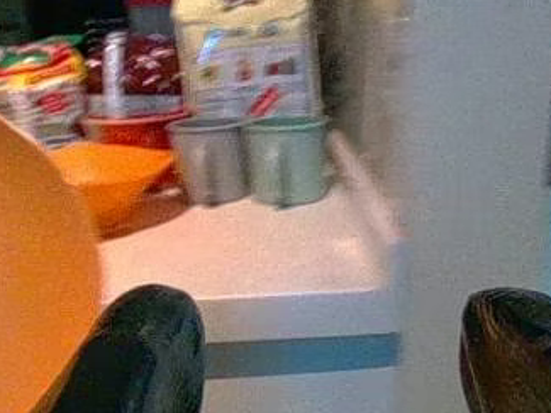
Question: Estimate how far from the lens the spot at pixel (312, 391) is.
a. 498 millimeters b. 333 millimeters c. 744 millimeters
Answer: a

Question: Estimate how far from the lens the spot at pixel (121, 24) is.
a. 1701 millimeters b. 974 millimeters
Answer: b

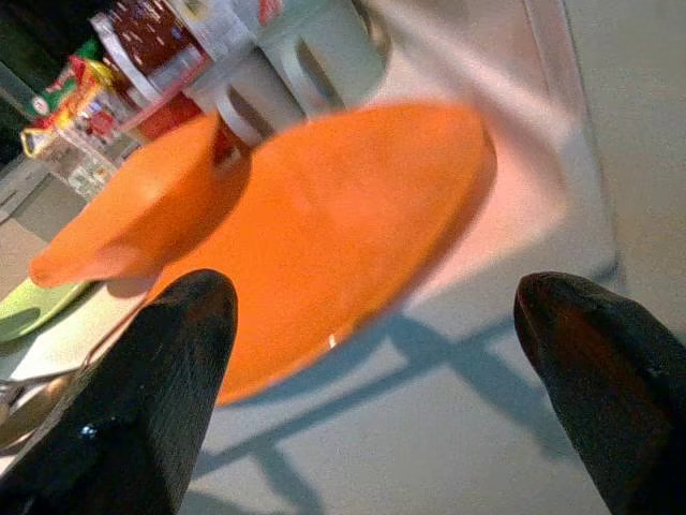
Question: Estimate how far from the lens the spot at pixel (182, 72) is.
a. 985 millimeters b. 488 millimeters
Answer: b

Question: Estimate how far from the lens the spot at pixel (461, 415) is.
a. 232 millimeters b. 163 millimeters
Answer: a

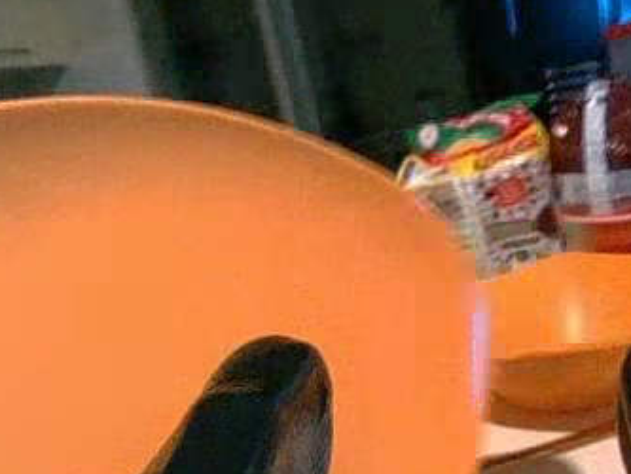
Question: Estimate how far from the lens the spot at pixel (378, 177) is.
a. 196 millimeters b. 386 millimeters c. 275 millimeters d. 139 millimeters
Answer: c

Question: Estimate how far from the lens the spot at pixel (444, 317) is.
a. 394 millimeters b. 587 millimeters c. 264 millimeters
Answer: c

